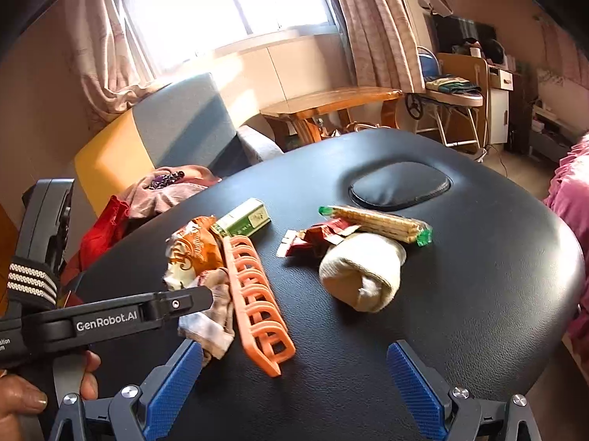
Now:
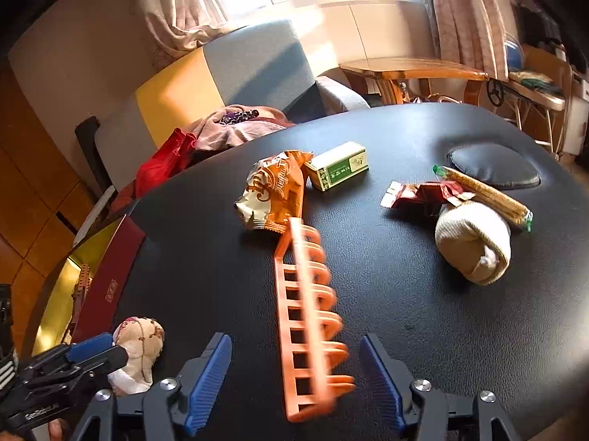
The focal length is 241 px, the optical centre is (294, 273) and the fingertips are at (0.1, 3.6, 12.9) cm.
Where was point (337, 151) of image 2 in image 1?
[238, 211]
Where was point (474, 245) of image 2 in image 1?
[353, 279]
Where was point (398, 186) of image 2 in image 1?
[292, 234]
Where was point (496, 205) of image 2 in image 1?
[384, 230]
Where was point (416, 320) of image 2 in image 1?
[310, 359]
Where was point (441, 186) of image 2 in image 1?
[323, 228]
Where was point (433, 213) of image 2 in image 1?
[323, 254]
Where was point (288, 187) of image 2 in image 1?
[205, 250]
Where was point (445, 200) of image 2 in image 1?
[326, 241]
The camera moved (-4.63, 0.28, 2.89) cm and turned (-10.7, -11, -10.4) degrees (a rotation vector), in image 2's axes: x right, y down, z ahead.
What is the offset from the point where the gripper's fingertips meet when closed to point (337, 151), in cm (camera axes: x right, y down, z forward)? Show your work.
Match in image 1: (238, 211)
Lens distortion: too large to triangulate
Estimated depth ~ 25.4 cm
Right of the camera ~ 5.1 cm
Down from the camera ~ -14.3 cm
From the fingertips = (right, down, depth) - fingertips = (5.1, -14.3, 25.4) - (0.1, 3.6, 12.9) = (5.0, -17.9, 12.5) cm
Between the fingers? no
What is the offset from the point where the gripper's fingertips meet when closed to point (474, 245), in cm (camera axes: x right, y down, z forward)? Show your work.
Match in image 1: (353, 279)
Lens distortion: too large to triangulate
Estimated depth ~ 12.9 cm
Right of the camera ~ 12.2 cm
Down from the camera ~ -1.9 cm
From the fingertips = (right, down, depth) - fingertips = (12.2, -1.9, 12.9) - (0.1, 3.6, 12.9) = (12.1, -5.5, 0.0) cm
Between the fingers? no
